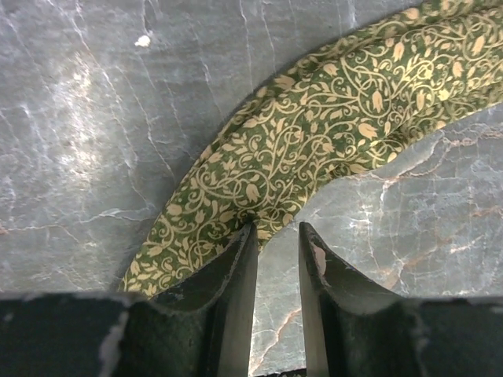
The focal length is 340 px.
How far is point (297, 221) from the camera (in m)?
0.159
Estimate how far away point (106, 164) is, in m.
0.125
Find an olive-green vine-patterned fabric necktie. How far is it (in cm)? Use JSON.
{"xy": [457, 55], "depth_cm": 14.6}
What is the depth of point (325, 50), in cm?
13.5
